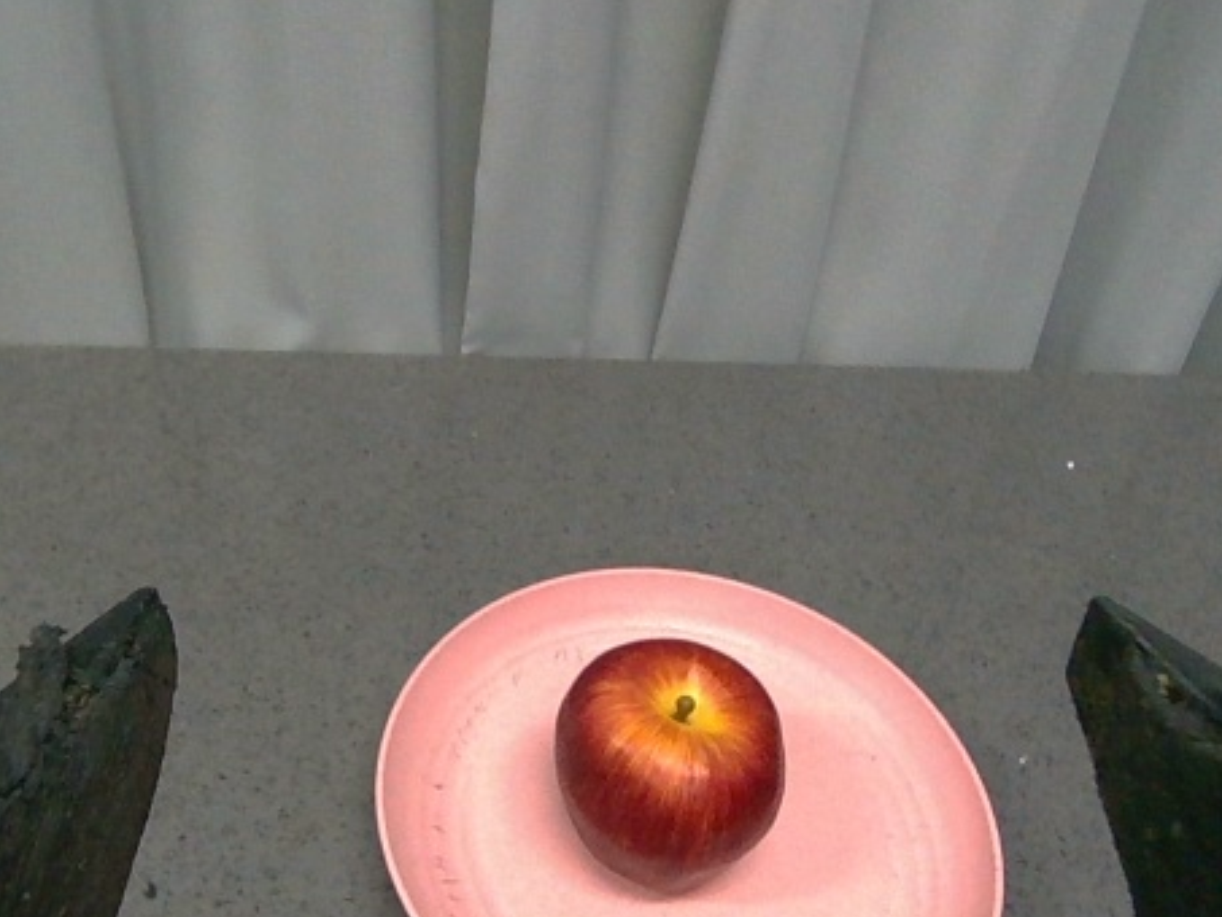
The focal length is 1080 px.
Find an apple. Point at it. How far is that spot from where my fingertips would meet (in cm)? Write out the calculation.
Where the fingertips would meet: pixel (622, 629), depth ≈ 10.2 cm
Apple: pixel (667, 753), depth ≈ 35.3 cm
Ahead = object depth - fingertip depth = 35.3 - 10.2 = 25.1 cm
Right of the fingertips ≈ 4.0 cm
Down from the fingertips ≈ 8.7 cm
Straight-line distance = sqrt(ahead^2 + right^2 + down^2) = sqrt(25.1^2 + 4.0^2 + 8.7^2) = 26.9 cm
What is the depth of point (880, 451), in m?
0.64
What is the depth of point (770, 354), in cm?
71.5
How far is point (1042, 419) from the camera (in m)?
0.69
